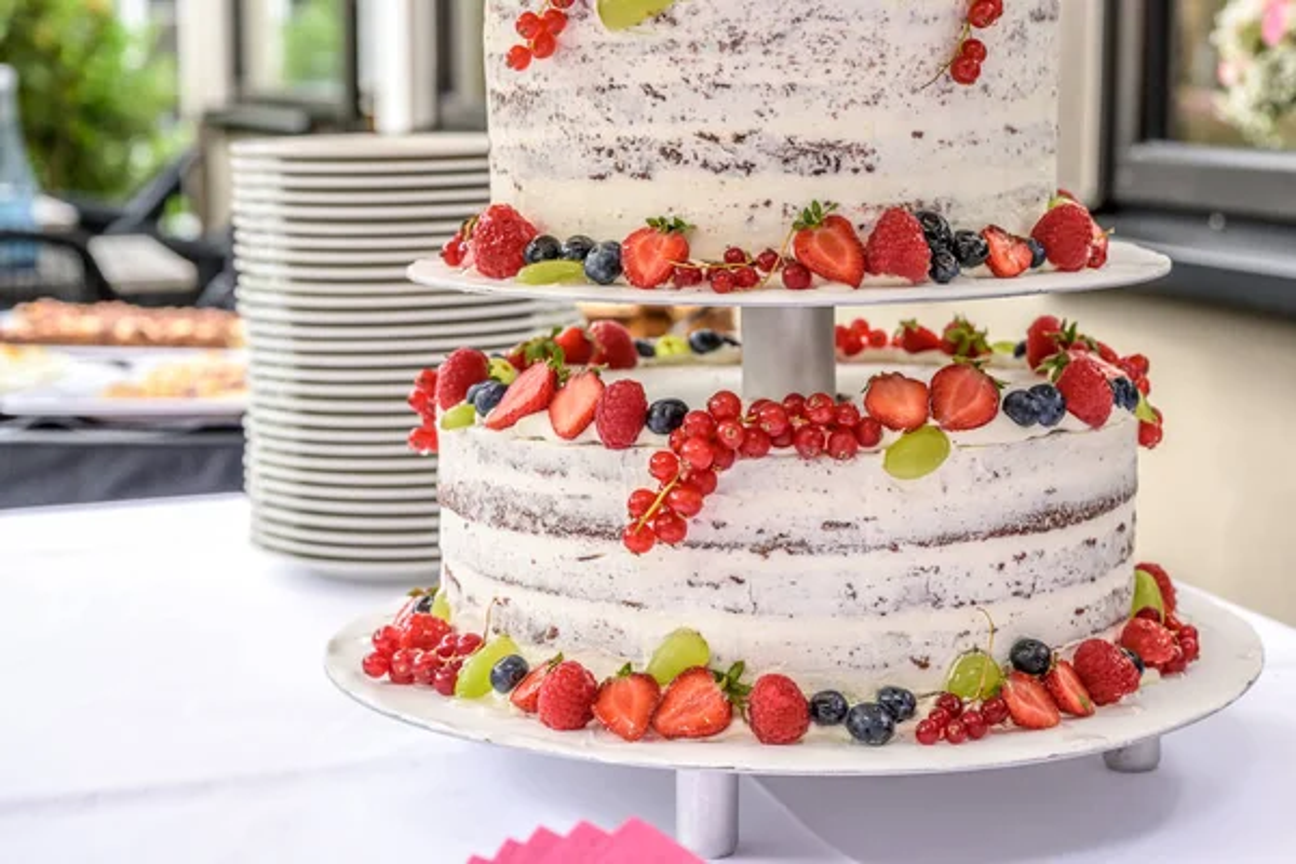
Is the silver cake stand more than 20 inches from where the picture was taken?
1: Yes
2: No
1: Yes
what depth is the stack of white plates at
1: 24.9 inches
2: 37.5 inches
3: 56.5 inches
3: 56.5 inches
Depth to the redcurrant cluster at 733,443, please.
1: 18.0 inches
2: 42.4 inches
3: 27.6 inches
2: 42.4 inches
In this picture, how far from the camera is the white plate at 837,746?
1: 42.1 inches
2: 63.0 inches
1: 42.1 inches
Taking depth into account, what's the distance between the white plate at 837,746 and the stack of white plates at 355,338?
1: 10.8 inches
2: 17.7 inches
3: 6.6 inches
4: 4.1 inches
2: 17.7 inches
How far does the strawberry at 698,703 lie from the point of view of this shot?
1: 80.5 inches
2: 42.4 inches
2: 42.4 inches
